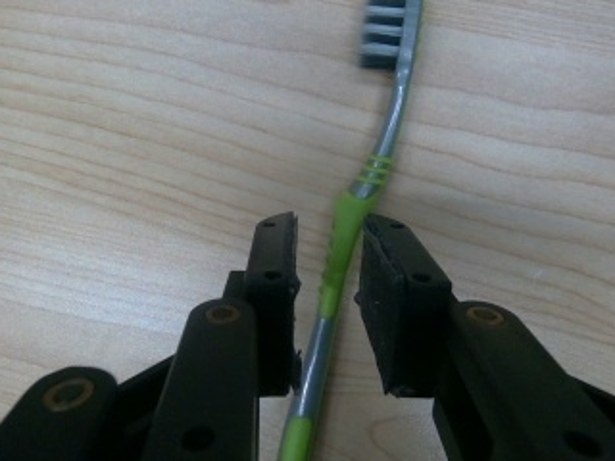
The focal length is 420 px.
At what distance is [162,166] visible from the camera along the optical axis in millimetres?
138

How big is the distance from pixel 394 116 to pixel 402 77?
11 millimetres

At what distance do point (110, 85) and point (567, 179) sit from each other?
0.152m

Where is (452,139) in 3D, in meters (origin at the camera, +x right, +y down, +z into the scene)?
(0.046, -0.029, 0.134)

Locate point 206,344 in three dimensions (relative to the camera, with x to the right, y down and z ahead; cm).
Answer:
(-1.6, 1.8, 6.3)

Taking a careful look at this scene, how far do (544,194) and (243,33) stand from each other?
110 mm

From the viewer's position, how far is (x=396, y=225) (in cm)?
9.8

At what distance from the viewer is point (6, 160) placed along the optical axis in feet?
0.461

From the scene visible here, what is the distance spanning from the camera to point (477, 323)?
0.228 feet

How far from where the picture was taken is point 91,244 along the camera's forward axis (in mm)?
140

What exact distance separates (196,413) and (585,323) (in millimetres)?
130

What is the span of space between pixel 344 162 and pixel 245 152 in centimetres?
3.3

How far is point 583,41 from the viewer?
132mm

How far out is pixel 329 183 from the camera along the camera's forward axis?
0.136 metres

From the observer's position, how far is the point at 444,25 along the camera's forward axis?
0.134 m

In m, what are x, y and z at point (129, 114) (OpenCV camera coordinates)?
(-0.060, -0.039, 0.138)

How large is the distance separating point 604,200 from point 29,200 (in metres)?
0.189

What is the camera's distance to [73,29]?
0.455ft
